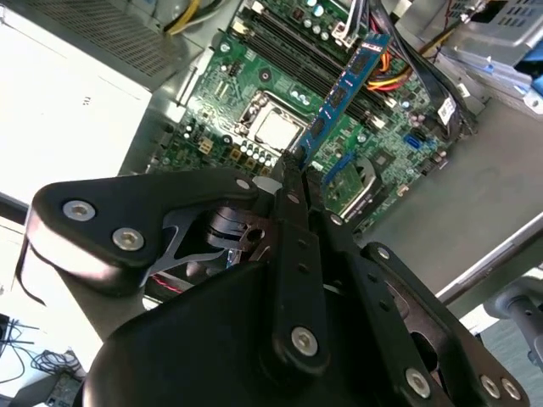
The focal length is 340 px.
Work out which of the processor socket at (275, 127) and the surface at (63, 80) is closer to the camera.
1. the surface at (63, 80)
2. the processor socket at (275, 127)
1
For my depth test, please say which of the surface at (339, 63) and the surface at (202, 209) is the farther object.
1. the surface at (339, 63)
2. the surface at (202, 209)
1
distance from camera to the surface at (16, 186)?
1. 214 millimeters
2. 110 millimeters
1
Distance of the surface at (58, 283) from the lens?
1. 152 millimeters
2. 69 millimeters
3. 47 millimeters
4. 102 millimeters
2
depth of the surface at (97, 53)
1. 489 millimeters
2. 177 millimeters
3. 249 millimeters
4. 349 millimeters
2
